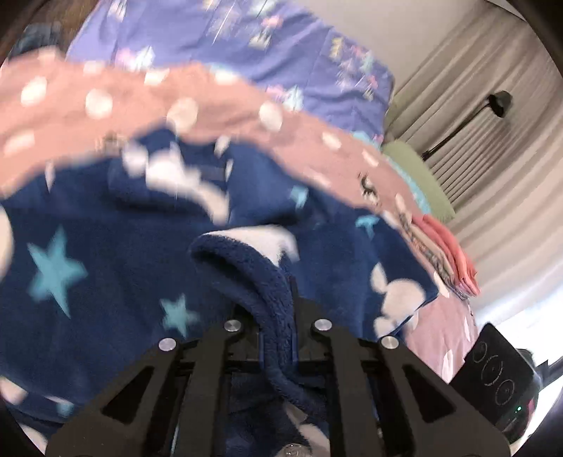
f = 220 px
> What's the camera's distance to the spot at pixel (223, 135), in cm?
Approx. 39.4 centimetres
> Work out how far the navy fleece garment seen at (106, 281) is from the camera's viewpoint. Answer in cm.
Approx. 10.3 centimetres
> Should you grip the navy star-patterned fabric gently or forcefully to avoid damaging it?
Gently
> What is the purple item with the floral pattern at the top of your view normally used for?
Resting the head while sleeping
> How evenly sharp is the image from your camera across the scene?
The middle of the scene is fairly sharp, while the edges look blurry.
